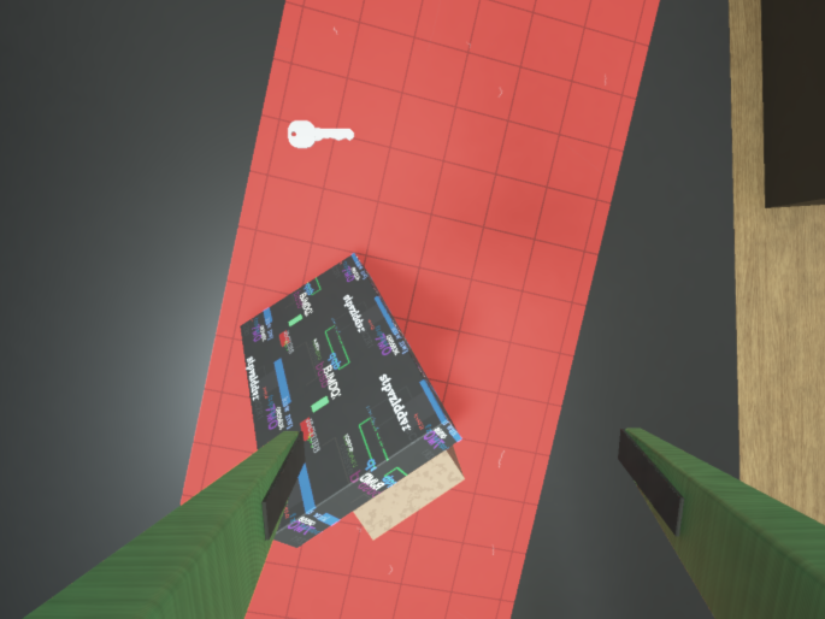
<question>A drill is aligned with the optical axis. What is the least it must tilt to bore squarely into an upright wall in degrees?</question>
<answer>84</answer>
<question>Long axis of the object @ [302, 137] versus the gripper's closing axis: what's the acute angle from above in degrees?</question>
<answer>0</answer>
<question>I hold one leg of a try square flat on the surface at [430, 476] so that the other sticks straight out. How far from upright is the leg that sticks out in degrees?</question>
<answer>0</answer>
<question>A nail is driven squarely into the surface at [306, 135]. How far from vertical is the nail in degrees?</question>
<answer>0</answer>
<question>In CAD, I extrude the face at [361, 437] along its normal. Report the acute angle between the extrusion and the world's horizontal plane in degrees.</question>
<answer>39</answer>
